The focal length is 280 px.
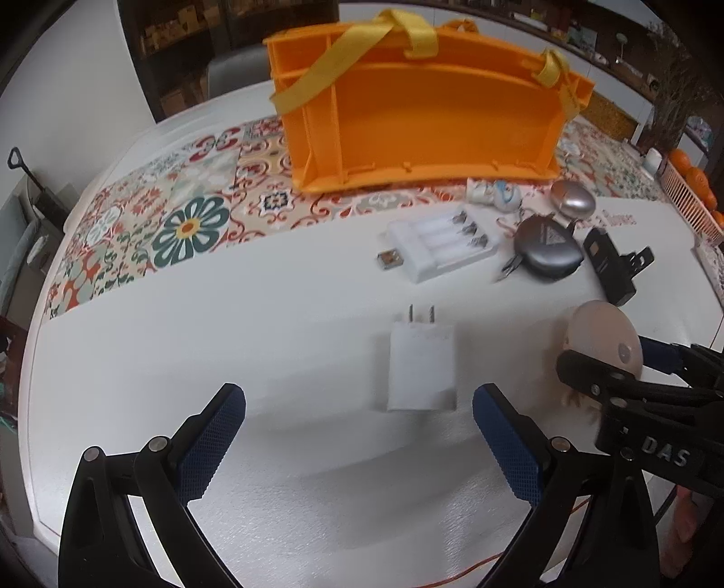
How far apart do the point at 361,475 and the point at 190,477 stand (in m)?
0.092

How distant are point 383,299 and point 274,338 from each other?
74 mm

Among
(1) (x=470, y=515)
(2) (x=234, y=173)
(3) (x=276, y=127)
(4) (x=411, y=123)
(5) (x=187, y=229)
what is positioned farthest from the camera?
(3) (x=276, y=127)

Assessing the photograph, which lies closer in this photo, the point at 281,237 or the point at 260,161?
the point at 281,237

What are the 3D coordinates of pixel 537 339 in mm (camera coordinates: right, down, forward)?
(121, 21, 160)

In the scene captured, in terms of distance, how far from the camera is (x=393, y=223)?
192 millimetres

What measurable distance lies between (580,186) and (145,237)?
47.4 centimetres

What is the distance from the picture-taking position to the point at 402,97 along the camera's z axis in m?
0.162

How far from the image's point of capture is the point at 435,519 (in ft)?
0.370

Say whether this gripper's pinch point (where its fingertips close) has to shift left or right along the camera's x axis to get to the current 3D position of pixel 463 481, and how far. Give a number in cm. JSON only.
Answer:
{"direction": "right", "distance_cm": 5.7}

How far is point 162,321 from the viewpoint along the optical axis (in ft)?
0.580

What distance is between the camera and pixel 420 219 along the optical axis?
20.4 centimetres

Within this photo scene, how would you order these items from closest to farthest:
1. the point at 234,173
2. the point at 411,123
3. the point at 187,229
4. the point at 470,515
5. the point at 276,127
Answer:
the point at 470,515, the point at 411,123, the point at 187,229, the point at 234,173, the point at 276,127

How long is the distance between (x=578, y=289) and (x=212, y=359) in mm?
282

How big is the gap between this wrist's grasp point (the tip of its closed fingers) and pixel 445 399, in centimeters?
4.4

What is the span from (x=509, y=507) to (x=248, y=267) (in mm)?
238

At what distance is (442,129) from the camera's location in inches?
7.56

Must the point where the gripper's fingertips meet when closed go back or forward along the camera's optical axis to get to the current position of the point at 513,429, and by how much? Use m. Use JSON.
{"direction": "back", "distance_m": 0.056}

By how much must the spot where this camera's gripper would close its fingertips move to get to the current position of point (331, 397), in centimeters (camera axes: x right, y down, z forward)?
(-1.5, 1.5, 1.9)

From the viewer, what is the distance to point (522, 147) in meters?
0.211

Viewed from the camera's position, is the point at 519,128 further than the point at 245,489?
Yes

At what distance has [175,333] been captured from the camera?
0.564ft

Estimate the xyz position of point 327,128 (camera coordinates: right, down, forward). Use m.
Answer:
(-0.023, -0.133, 0.175)

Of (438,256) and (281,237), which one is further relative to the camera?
(281,237)

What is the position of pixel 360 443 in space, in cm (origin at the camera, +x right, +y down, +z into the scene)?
(0.1, 7.2, 13.7)

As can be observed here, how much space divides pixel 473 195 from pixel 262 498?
10.68 inches

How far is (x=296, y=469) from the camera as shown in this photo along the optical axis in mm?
130
